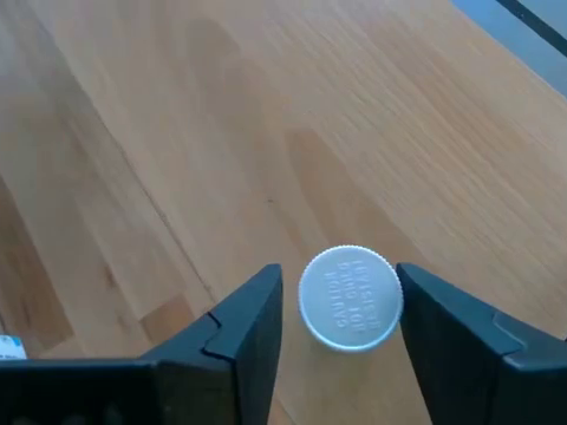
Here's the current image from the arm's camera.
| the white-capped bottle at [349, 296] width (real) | 1.0 in. |
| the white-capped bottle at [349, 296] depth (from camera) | 3.8 in. |
